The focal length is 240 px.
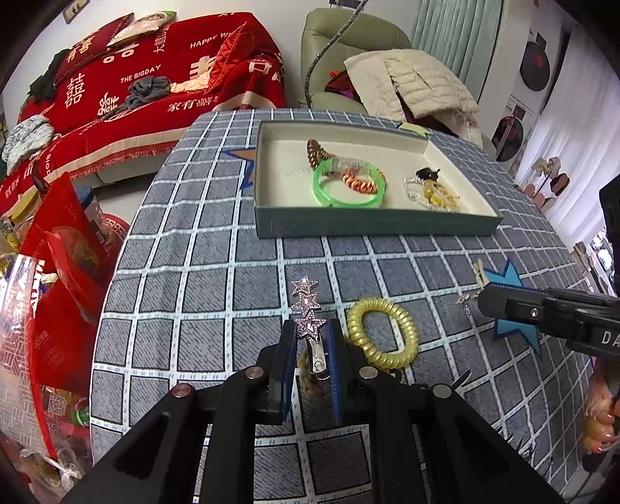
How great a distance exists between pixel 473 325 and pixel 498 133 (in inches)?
76.72

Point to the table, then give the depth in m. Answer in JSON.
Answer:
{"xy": [217, 279], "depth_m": 0.171}

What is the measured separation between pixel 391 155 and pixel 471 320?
0.902 feet

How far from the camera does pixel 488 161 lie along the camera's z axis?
46.6 cm

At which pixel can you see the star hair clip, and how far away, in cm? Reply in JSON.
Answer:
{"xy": [308, 310], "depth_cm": 13.4}

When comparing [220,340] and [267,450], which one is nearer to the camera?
[267,450]

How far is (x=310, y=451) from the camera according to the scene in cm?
10.8

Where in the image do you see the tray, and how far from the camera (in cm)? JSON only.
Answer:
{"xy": [372, 227], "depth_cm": 20.7}

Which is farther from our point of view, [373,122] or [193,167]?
[373,122]

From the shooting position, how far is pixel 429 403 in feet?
0.208

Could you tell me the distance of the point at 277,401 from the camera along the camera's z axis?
69 mm

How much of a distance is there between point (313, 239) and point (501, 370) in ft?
0.682

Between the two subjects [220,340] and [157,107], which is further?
[157,107]

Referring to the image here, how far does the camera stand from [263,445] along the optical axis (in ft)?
0.350

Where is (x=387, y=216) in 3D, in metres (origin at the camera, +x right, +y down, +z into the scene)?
(0.065, -0.043, 0.197)

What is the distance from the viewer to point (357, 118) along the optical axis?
0.439 meters

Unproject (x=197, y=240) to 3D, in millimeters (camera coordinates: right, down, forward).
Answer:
(-101, -22, 192)

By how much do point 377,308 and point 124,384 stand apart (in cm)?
19.2

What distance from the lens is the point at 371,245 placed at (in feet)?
0.690

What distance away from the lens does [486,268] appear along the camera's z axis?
0.213 metres
